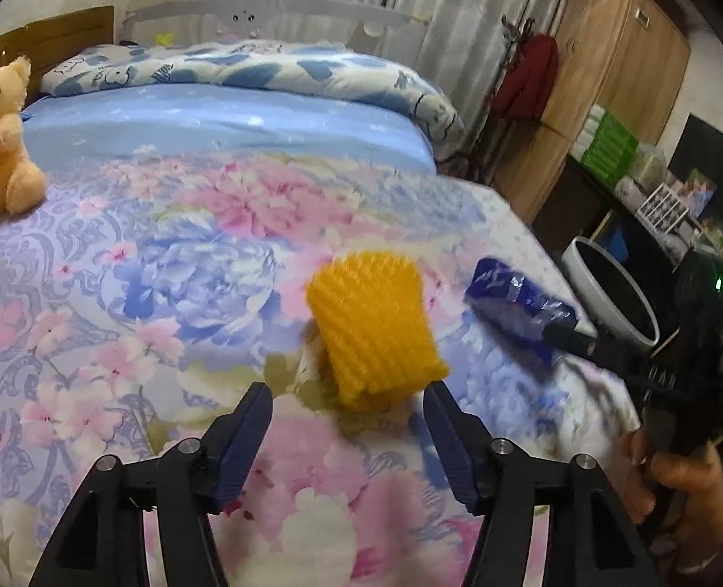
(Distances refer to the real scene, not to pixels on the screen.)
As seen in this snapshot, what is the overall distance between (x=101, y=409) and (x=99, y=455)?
0.026 meters

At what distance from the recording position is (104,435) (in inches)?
4.10

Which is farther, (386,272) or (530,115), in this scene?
(530,115)

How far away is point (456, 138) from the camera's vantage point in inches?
32.89

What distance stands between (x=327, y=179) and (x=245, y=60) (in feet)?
2.915

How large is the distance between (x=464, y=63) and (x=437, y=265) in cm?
222.7

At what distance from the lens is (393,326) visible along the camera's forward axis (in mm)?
147

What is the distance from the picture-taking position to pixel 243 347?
0.544ft

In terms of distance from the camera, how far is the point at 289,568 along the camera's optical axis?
0.093m

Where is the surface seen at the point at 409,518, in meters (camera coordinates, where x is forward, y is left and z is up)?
(0.124, -0.026, -0.112)

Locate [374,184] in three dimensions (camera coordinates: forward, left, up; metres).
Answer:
(0.343, -0.016, 0.127)

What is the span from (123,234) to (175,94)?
827 millimetres

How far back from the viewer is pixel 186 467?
60mm

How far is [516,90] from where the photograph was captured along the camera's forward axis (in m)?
1.421

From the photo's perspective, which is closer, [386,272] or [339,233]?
[386,272]

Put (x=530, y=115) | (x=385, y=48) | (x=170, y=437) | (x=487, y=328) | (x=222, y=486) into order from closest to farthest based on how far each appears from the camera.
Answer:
(x=222, y=486), (x=170, y=437), (x=487, y=328), (x=385, y=48), (x=530, y=115)

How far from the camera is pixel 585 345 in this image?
0.498ft

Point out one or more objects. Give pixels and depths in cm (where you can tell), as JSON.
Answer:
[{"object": "orange ribbed foam net sleeve", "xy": [374, 330]}, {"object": "floral quilt", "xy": [160, 291], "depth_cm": 17.3}, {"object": "crumpled blue plastic wrapper", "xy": [518, 305], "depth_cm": 20.4}, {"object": "black liner", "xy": [609, 291]}]
